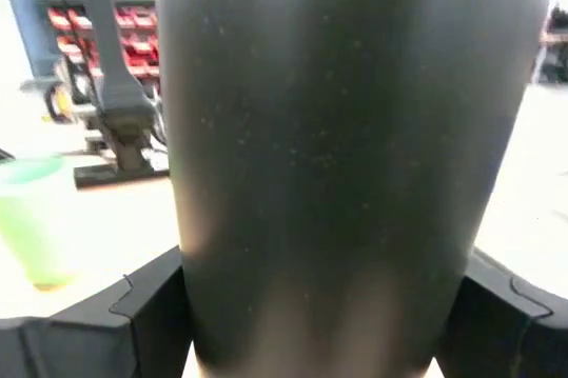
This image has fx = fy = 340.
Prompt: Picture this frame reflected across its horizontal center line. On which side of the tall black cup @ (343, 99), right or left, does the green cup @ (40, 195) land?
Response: left

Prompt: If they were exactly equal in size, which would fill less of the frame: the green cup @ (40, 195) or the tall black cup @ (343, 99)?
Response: the green cup

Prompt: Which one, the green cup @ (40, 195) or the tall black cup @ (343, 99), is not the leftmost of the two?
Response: the tall black cup

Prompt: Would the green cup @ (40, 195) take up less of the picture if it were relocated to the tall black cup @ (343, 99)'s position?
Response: no

